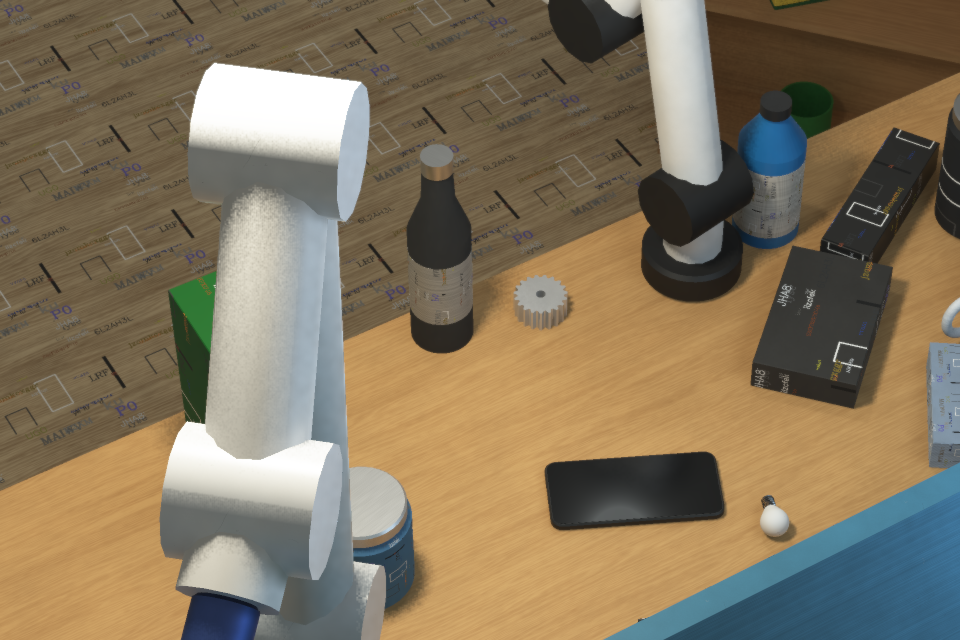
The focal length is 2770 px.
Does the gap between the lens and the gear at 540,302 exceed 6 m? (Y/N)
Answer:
N.
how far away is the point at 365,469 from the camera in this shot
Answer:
2.40 m.
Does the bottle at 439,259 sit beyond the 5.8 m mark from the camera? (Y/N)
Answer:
N.
